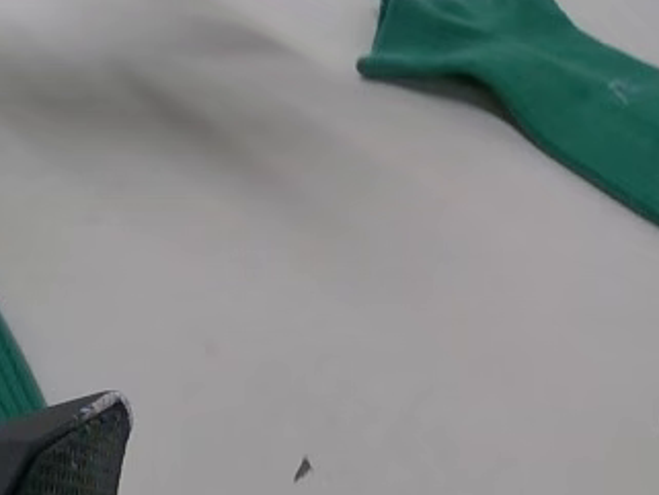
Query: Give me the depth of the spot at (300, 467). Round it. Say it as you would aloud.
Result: Twenty centimetres
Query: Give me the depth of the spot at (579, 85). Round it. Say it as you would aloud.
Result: Thirty-three centimetres
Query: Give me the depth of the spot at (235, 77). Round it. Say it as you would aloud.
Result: Thirty-four centimetres
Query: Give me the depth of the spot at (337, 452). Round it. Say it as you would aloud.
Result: Twenty-one centimetres
